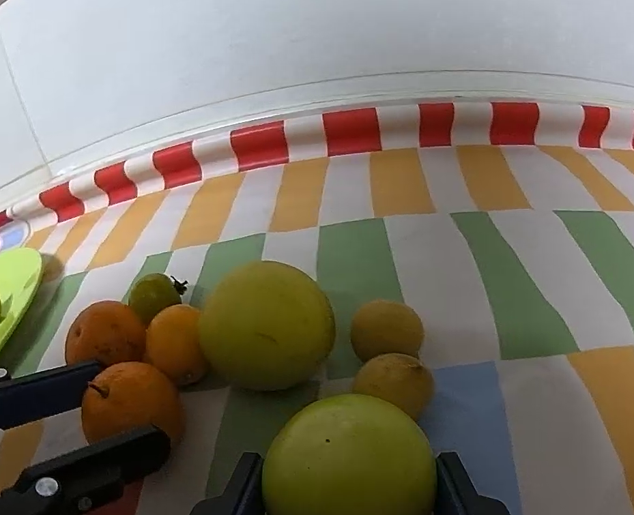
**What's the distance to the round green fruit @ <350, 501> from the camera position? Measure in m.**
That's 0.08 meters.

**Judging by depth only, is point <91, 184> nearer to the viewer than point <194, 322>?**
No

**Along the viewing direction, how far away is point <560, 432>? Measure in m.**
Around 0.12 meters.

